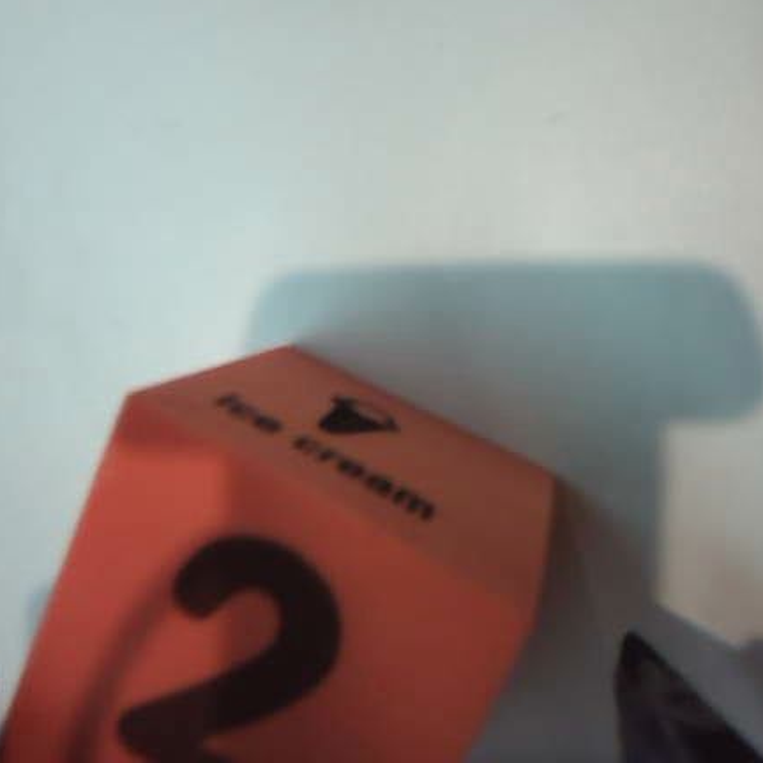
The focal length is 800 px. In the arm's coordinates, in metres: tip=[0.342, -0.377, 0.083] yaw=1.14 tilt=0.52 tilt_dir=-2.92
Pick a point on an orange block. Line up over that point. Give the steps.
Orange block: at (301, 576)
Where the gripper would land: (295, 662)
Error right in the image ≈ 0.004 m
Error up in the image ≈ 0.014 m
Image right, in the arm's axes = (cos(yaw), sin(yaw)) = (cos(1.14), sin(1.14)) = (0.418, 0.909)
Image up, in the arm's axes = (-sin(yaw), cos(yaw)) = (-0.909, 0.418)
Move = error right · image right + error up · image up = 0.004 · (0.418, 0.909) + 0.014 · (-0.909, 0.418) = (-0.011, 0.009) m
New position = tip + move = (0.342, -0.377) + (-0.011, 0.009) = (0.331, -0.368) m
Length of the move = √((-0.011)² + 0.009²) = 0.014 m
Lined up already (within 0.02 m)? 0.014 < 0.02, so yes
